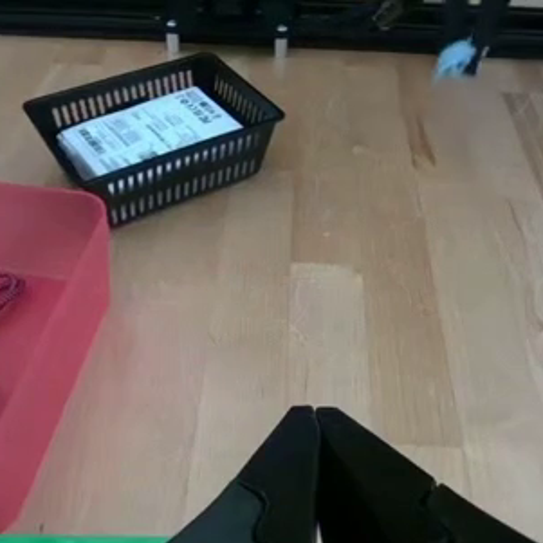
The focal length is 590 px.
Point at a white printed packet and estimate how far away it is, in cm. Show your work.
Pixel: (150, 127)
Edge pixels: (68, 157), (221, 106)
Size in the image = √((221 − 68)² + (157 − 106)²) = 161 px
Real size ≈ 12.1 cm
Distance = focal length × real size ÷ size in the image = 590 × 12.1 ÷ 161 = 44.3 cm
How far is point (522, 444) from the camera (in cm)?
31.0
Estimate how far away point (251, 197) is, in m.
0.435
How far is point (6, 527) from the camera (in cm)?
27.2
